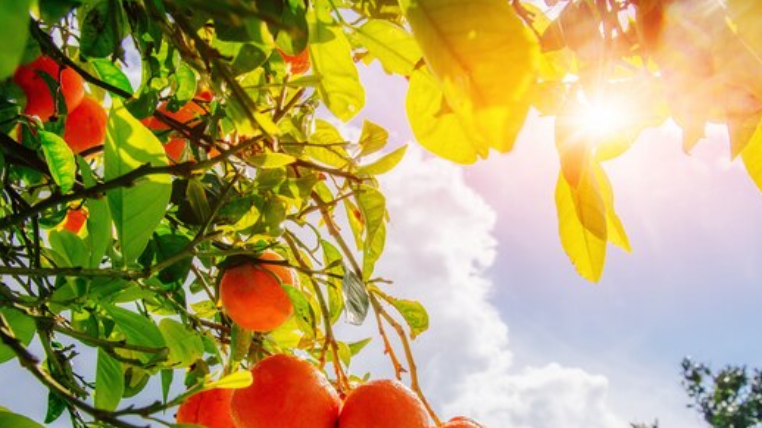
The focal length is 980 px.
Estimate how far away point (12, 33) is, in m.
0.340
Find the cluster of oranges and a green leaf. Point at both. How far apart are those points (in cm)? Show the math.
Cluster of oranges: at (339, 415), depth ≈ 64.2 cm
Green leaf: at (140, 194), depth ≈ 54.8 cm
Gap in the image plane ≈ 17.4 cm
Depth gap = 64.2 - 54.8 = 9.4 cm
Total distance = √(gap in the image plane² + depth gap²) = √(17.4² + 9.4²) = 19.8 cm
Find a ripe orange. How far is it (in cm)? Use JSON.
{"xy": [287, 411], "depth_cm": 61.1}
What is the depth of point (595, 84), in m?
0.433
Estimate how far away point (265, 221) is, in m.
0.642
